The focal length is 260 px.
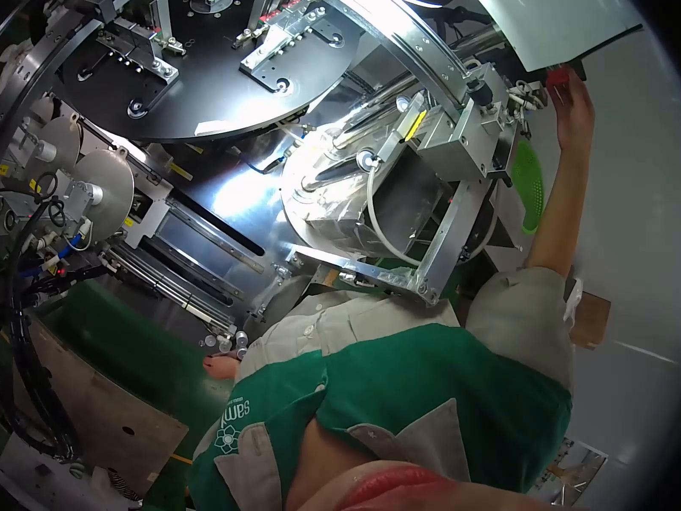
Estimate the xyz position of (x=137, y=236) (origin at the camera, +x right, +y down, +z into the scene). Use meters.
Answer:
(-0.420, -0.042, 0.424)

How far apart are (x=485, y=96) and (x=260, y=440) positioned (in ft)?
1.197

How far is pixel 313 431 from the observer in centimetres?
19.4

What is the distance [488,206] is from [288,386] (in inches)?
12.25

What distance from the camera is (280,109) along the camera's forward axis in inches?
11.41

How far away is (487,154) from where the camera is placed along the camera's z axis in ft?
0.727

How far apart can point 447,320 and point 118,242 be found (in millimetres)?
675

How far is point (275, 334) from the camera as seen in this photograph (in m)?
0.311

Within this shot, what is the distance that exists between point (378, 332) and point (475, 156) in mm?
202

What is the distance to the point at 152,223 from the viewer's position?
44.0 centimetres

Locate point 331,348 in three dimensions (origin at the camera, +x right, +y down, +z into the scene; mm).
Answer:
(-8, 99, 268)

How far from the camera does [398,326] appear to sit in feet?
0.872

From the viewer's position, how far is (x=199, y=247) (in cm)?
101.1

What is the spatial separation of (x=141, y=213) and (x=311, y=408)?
50.3cm

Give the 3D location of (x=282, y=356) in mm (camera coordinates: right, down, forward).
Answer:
(-63, 112, 270)

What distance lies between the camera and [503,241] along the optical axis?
1.162ft

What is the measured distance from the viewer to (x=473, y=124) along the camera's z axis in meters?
0.208
